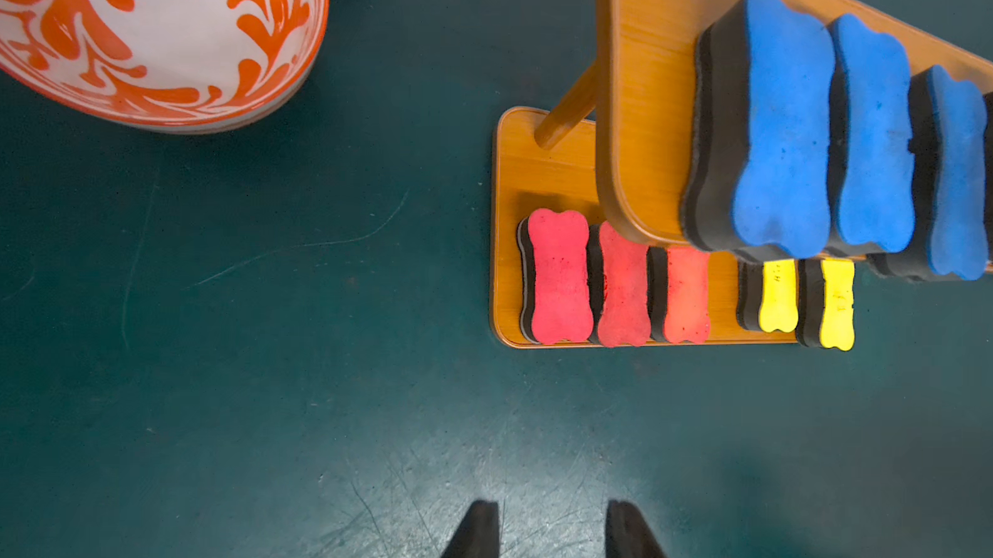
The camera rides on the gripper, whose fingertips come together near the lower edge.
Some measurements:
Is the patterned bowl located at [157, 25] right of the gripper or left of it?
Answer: Left.
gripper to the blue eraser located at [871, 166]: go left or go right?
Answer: Right.
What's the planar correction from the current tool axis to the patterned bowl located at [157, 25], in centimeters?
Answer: 17.3 centimeters to the left, 10.1 centimeters up.
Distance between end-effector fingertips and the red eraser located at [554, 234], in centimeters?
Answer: 16.1 centimeters.
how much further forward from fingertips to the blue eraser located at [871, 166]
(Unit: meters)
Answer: 0.071 meters.
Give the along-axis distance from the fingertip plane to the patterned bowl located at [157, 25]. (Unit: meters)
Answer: 0.149 meters.
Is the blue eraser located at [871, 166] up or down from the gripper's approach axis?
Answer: Up.
